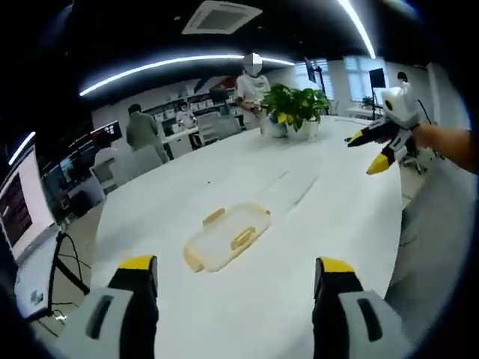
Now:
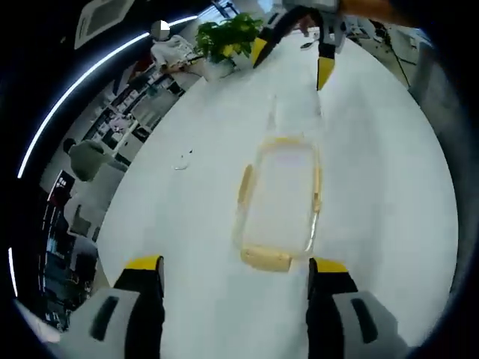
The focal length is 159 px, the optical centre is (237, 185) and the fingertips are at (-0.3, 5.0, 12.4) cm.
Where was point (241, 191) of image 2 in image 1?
[207, 219]
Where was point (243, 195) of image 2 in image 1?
[207, 222]
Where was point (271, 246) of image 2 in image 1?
[201, 256]
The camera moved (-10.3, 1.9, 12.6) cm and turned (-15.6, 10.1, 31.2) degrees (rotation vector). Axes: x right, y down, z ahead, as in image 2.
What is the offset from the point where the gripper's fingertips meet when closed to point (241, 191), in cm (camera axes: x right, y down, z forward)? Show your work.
In image 1: (207, 219)
Lens distortion: small
With the camera's turn undone = (207, 219) rotated by (15.6, -10.1, -31.2) degrees = (190, 196)
Shift in x = 190 - 241 = -51 px
Pixels from centre = 190 - 237 = -47 px
Depth = (focal length × move right - pixels from centre × move ahead) / shift = (159 × (-10.3) - (-47) × 12.6) / (-51) = (-1637.7 - (-592.2)) / (-51) = -1045.5 / (-51) = 20.5 cm
Right of the camera = (x - centre x) × depth / focal length = (241 - 237) × 20.5 / 159 = 0.5 cm
Down from the camera = (y - centre y) × depth / focal length = (191 - 185) × 20.5 / 159 = 0.8 cm
From the fingertips = (right, down, depth) - fingertips = (0.5, 0.8, 20.5) - (-0.3, 5.0, 12.4) = (0.8, -4.2, 8.1) cm
If I closed now, would that point be between the fingertips? no
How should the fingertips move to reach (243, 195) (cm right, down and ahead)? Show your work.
In image 1: (207, 222)
Lens distortion: small
With the camera's turn undone = (207, 222) rotated by (15.6, -10.1, -31.2) degrees = (192, 198)
Shift in x = 192 - 243 = -51 px
Pixels from centre = 192 - 237 = -45 px
Depth = (focal length × move right - pixels from centre × move ahead) / shift = (159 × (-10.3) - (-45) × 12.6) / (-51) = (-1637.7 - (-567)) / (-51) = -1070.7 / (-51) = 21.0 cm
Right of the camera = (x - centre x) × depth / focal length = (243 - 237) × 21.0 / 159 = 0.8 cm
Down from the camera = (y - centre y) × depth / focal length = (195 - 185) × 21.0 / 159 = 1.3 cm
From the fingertips = (right, down, depth) - fingertips = (0.8, 1.3, 21.0) - (-0.3, 5.0, 12.4) = (1.1, -3.7, 8.6) cm
If I closed now, would that point be between the fingertips? no
